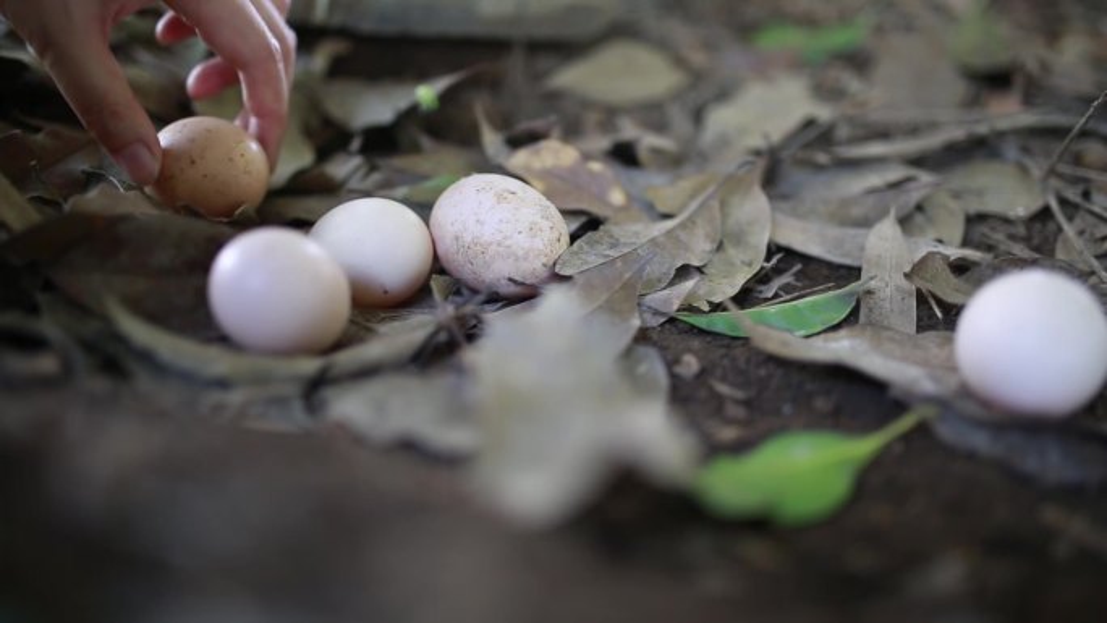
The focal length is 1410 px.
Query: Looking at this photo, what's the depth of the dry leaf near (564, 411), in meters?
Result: 0.392 meters
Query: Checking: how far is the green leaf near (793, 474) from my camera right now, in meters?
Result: 0.411 meters
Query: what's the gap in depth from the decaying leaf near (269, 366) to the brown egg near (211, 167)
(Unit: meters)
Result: 0.103 meters
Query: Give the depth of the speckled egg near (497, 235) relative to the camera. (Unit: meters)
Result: 0.527 meters
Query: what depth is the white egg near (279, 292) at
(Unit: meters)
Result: 0.442 meters
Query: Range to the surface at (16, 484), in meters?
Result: 0.393 meters
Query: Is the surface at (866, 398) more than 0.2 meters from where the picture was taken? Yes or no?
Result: yes
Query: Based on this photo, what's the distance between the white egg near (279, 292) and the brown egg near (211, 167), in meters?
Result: 0.124 meters
